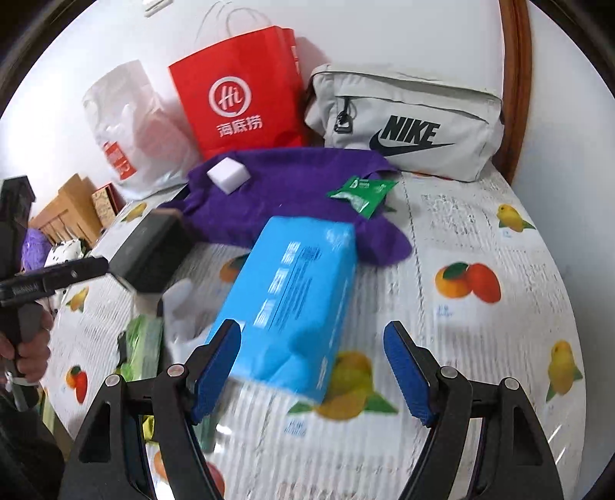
does the spot at pixel 477,107 sit further than 10 cm away from the lens
Reply YES or NO.
YES.
does the spot at pixel 472,165 sit further than 70 cm away from the lens
Reply YES or NO.
NO.
does the spot at pixel 437,271 sit further than 10 cm away from the lens
Reply YES or NO.
YES.
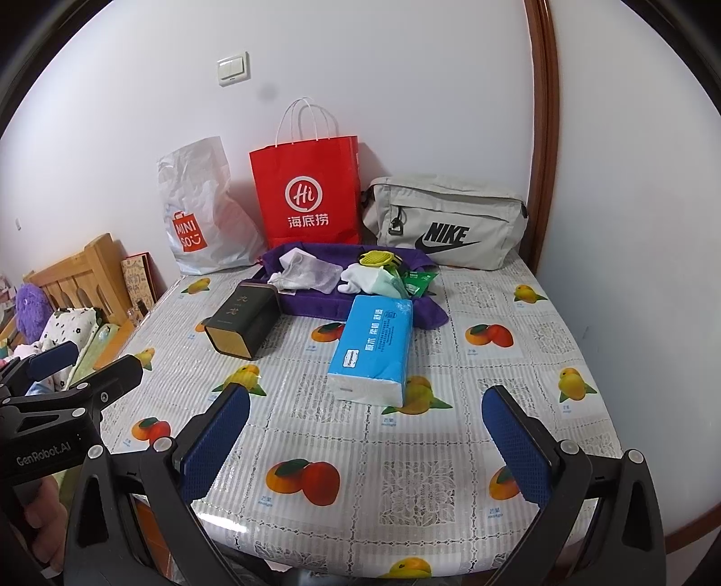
does the spot at pixel 504,381 sit further than 60 cm away from the lens
Reply YES or NO.
NO.
does the spot at pixel 362,463 sit further than 12 cm away from the lens
Reply YES or NO.
YES.
does the spot at pixel 382,518 sit further than 10 cm away from the lens
Reply YES or NO.
YES.
